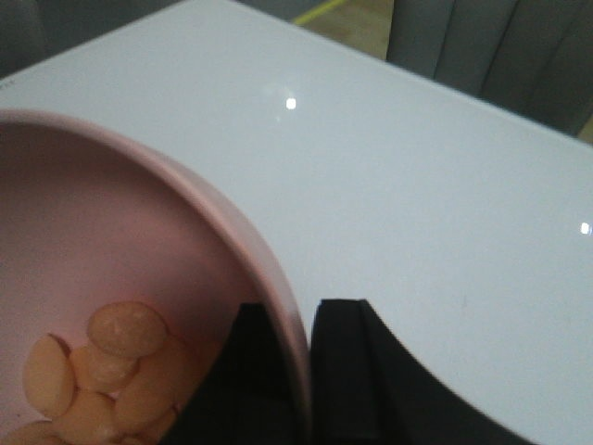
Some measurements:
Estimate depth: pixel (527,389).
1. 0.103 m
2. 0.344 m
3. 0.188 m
2. 0.344 m
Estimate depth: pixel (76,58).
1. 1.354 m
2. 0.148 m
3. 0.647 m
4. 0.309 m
3. 0.647 m
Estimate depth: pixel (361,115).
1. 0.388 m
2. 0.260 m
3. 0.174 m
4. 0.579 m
4. 0.579 m
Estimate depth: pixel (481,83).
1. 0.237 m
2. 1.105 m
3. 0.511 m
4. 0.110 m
2. 1.105 m
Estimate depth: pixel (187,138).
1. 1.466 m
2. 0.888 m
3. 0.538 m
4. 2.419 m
3. 0.538 m
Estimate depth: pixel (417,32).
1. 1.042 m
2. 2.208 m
1. 1.042 m
